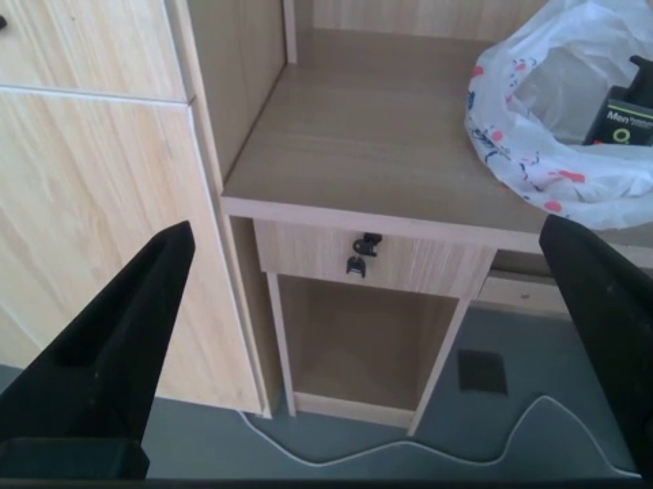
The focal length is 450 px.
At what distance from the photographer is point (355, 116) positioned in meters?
0.59

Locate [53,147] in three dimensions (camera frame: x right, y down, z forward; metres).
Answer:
(-0.289, -0.103, 0.473)

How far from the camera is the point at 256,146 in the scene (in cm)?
54.8

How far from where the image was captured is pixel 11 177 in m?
0.52

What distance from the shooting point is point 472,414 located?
99.8cm

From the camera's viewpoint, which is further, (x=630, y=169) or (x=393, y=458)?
(x=393, y=458)

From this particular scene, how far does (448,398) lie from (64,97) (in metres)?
0.94

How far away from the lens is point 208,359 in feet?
2.53

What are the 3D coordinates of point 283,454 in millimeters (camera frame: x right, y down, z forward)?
(-90, 449, 937)

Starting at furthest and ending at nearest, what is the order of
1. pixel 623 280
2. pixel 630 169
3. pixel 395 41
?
1. pixel 395 41
2. pixel 630 169
3. pixel 623 280

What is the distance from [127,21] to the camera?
36.5 cm

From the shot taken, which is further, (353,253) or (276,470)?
(276,470)

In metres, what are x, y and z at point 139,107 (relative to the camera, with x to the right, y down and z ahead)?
(-0.176, -0.128, 0.422)

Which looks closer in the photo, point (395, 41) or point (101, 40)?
point (101, 40)

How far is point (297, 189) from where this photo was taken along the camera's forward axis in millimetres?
497

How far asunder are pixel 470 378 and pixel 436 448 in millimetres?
187

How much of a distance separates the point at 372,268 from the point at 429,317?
37.1cm

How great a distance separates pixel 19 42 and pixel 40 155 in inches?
5.06

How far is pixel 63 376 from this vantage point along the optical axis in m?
0.08

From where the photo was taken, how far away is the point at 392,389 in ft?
3.02

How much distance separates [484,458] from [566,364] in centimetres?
31.9

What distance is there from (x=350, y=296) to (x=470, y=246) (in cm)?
57.3

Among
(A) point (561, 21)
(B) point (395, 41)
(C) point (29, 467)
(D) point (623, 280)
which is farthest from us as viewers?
(B) point (395, 41)
